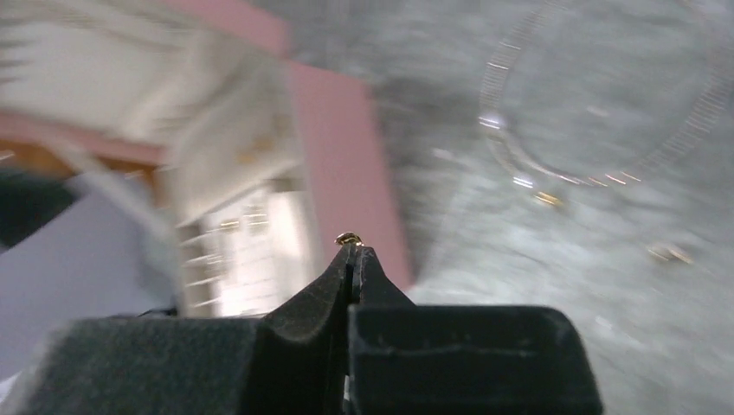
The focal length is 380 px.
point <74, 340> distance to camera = 33 mm
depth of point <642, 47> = 184 mm
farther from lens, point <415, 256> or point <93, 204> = point <93, 204>
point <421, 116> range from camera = 272 mm
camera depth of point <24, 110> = 315 mm
